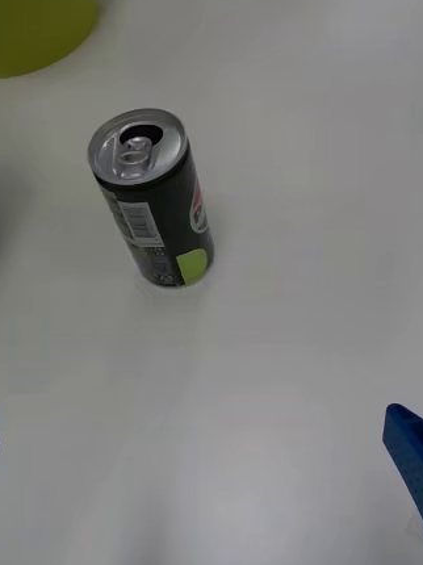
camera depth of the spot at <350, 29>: 44.0 cm.
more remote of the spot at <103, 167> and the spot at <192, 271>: The spot at <192, 271>.
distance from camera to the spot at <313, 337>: 30.5 cm.
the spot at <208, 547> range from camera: 25.7 cm.
